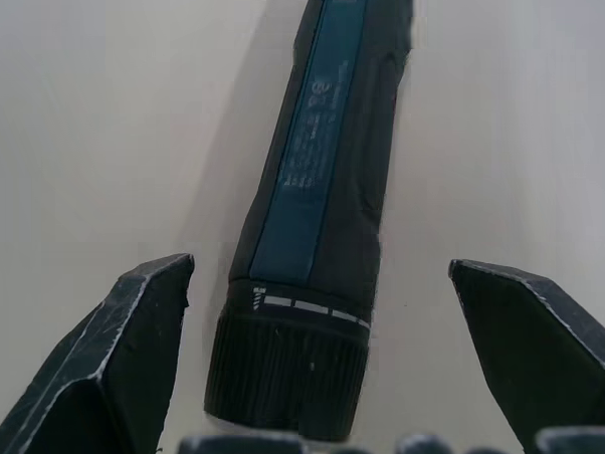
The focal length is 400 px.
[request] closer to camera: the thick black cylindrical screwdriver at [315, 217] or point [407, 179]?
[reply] The thick black cylindrical screwdriver at [315, 217].
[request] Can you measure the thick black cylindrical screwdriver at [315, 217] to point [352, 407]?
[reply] 4.4 centimetres.
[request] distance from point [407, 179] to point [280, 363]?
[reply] 8.0 centimetres.
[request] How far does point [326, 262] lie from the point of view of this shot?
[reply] 9.1 centimetres.
